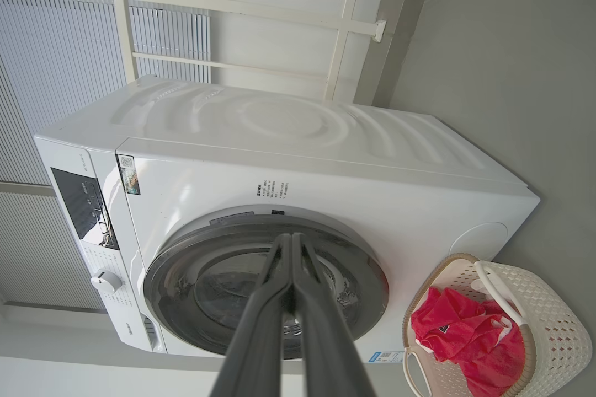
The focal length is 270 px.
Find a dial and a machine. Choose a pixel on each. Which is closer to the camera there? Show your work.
Dial: pixel (106, 282), depth: about 51.9 cm
Machine: pixel (289, 166), depth: about 41.2 cm
Depths: 41.2 < 51.9
Answer: machine
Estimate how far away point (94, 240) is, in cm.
47.7
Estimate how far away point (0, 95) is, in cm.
99.9
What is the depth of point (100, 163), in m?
0.39
